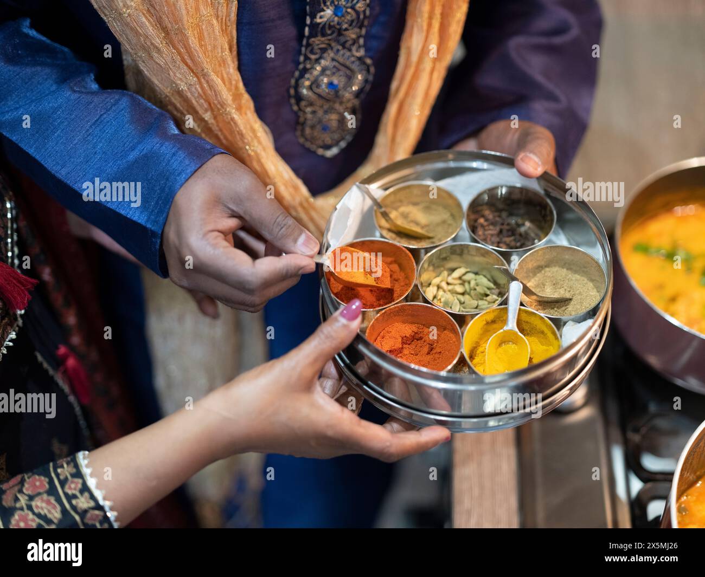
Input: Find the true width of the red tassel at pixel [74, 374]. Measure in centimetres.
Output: Probably around 1.8 cm.
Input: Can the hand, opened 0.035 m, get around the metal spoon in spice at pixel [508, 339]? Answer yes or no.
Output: Yes.
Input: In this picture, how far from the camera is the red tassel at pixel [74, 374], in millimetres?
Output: That's 764 mm.
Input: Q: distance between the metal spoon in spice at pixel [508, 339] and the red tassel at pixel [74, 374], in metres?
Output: Best guess: 0.351 m.
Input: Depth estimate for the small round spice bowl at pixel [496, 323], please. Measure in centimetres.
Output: Looks like 64.0 cm.
